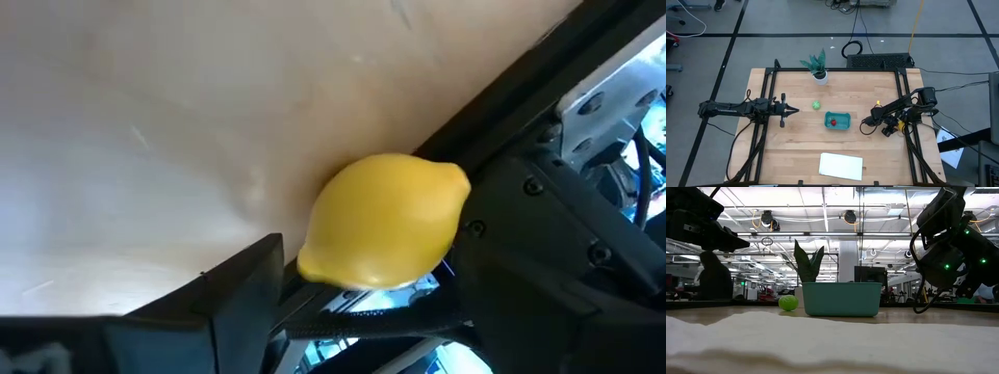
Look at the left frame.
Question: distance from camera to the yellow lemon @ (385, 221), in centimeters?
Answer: about 10.6 cm

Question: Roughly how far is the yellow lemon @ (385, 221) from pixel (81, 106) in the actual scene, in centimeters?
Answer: about 8.2 cm

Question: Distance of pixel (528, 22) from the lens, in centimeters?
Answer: about 12.6 cm

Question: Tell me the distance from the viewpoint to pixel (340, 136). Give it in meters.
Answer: about 0.123 m

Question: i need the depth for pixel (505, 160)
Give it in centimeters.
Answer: about 11.6 cm

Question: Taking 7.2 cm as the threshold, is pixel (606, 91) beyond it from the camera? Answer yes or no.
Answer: yes

